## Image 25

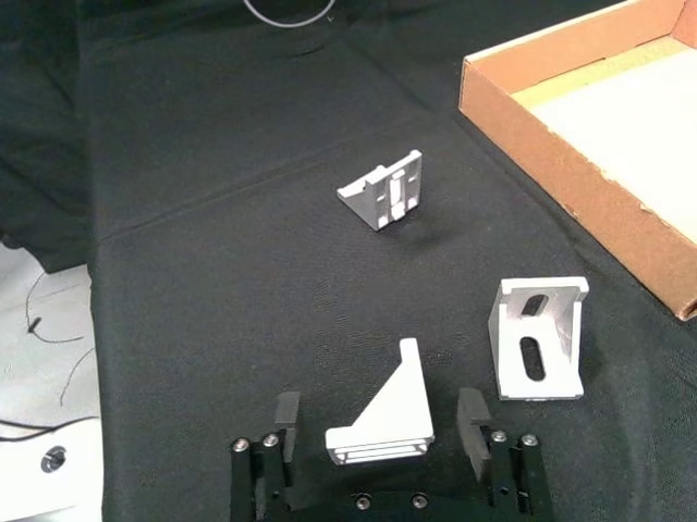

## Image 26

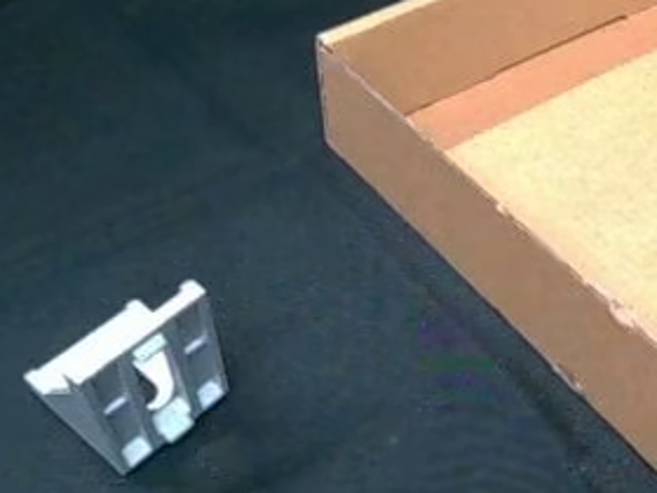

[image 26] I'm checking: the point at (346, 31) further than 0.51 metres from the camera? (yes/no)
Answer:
no
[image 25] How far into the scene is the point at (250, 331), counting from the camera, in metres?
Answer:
Seen from the camera, the point at (250, 331) lies at a depth of 0.227 metres.
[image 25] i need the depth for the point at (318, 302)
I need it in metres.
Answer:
Looking through the camera, the point at (318, 302) is about 0.233 metres away.
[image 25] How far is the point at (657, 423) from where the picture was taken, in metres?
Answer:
Along the camera's viewing axis, the point at (657, 423) is 0.182 metres out.
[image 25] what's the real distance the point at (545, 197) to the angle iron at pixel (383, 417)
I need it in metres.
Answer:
The segment joining the point at (545, 197) and the angle iron at pixel (383, 417) has a length of 0.176 metres.
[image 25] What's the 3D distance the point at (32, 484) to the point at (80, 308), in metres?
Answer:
distance from the point at (32, 484) to the point at (80, 308) is roughly 0.672 metres
